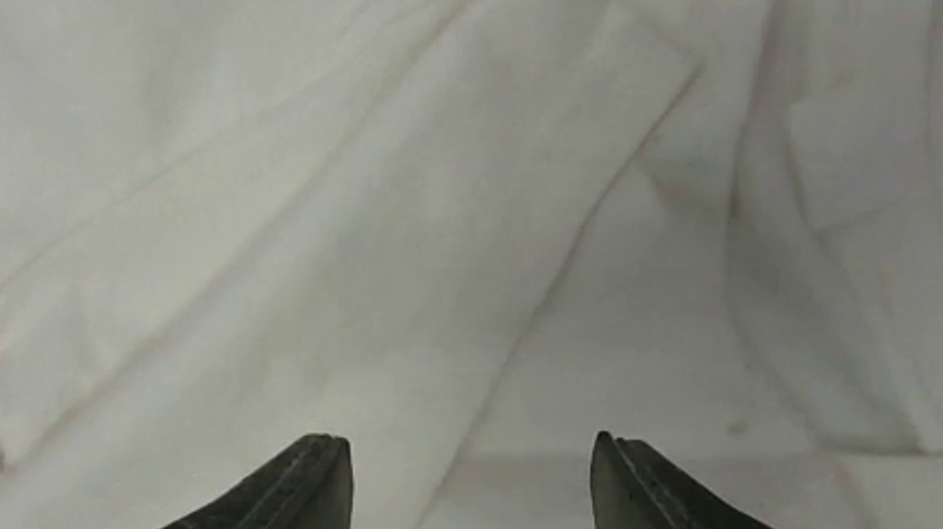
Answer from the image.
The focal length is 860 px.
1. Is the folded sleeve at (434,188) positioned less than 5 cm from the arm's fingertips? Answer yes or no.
No.
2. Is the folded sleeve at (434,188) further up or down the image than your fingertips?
Up.
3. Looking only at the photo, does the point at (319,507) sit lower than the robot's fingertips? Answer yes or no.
Yes.
